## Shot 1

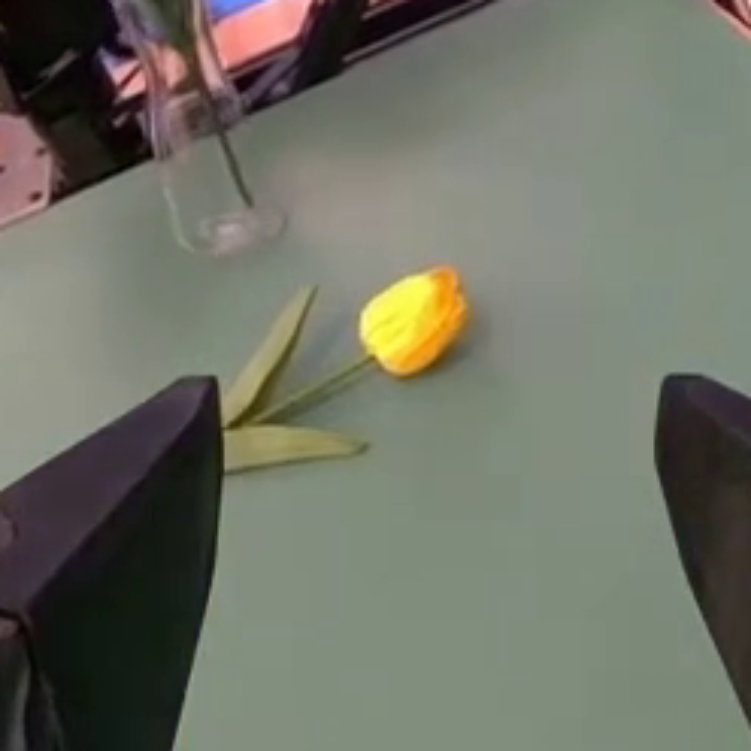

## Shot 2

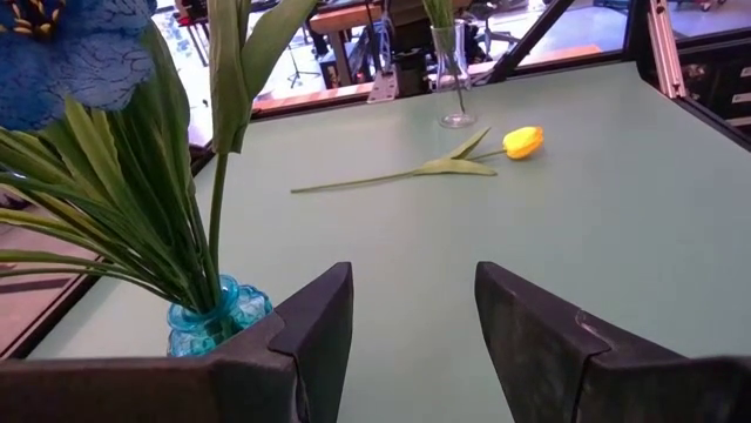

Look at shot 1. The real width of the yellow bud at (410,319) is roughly 4.8 centimeters.
